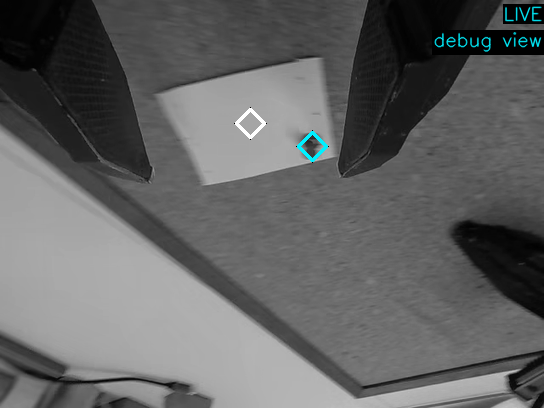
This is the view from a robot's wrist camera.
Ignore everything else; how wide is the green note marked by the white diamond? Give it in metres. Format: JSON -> {"result_m": 0.052}
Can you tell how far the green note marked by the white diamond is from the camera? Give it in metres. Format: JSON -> {"result_m": 0.156}
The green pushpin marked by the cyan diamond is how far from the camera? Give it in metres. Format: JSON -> {"result_m": 0.155}
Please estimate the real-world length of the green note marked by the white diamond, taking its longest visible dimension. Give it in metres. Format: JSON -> {"result_m": 0.073}
